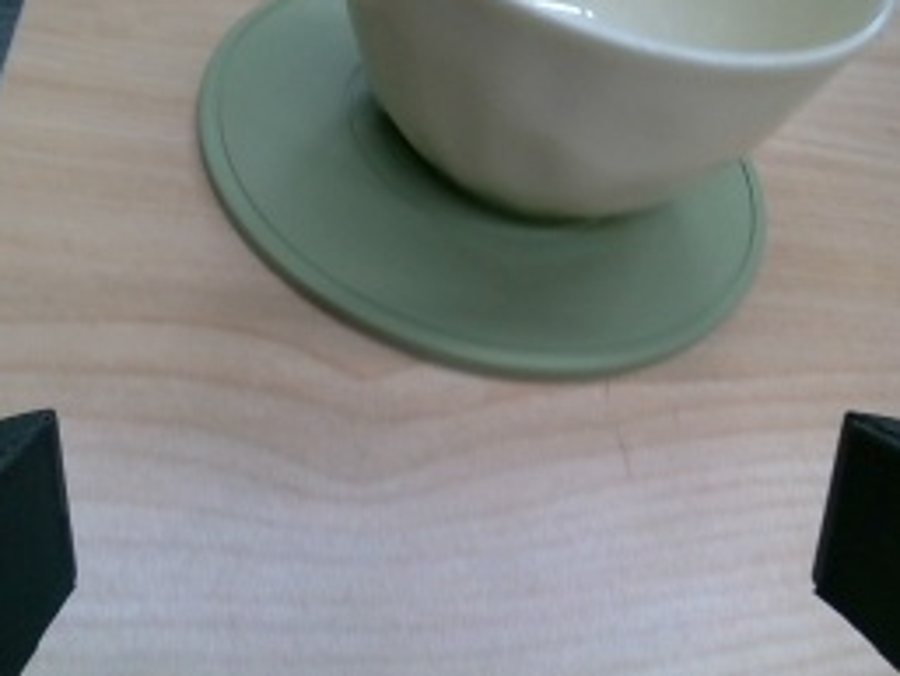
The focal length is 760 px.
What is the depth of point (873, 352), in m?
0.197
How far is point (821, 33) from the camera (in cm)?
17.2
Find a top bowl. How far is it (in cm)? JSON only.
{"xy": [579, 85], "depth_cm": 13.6}
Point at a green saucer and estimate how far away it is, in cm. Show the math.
Location: (506, 295)
Edge pixels: (205, 90), (724, 321)
Span in the image = sqrt((724 - 205)**2 + (321 - 90)**2) = 568 px
Real span ~ 14.5 cm
Depth = focal length * real span / span in the image = 760 * 14.5 / 568 = 19.4 cm
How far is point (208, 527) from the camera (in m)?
0.143
